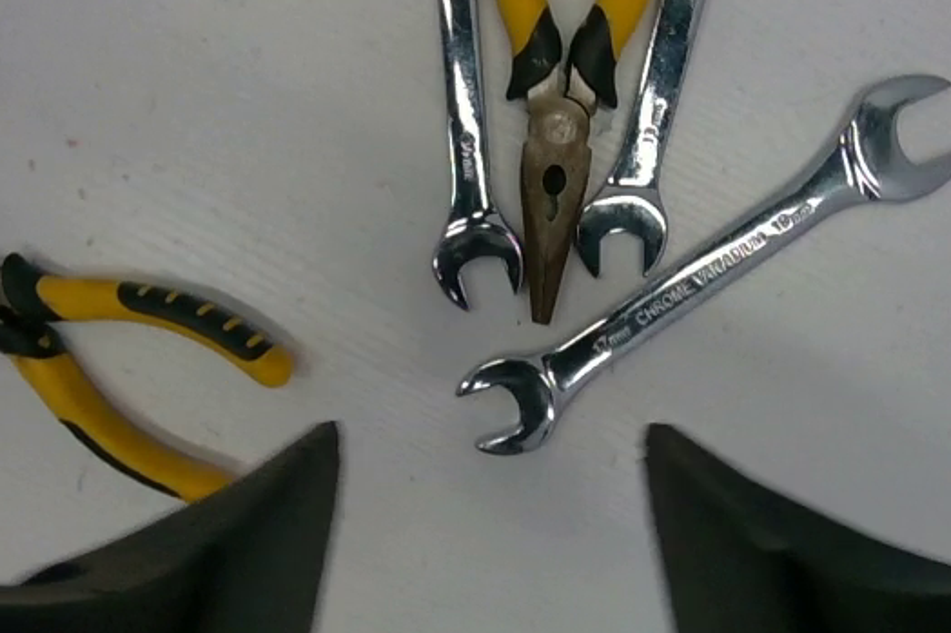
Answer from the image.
(1) Suppose something hits the pliers located at 11,303 on the side opposite the silver wrench located at 625,205. Does the pliers located at 11,303 move left or right in the image?
Solution: Right.
(2) If I tell the robot to shift its gripper leftward in the camera frame, will that help it reach the pliers located at 11,303?
Solution: Yes.
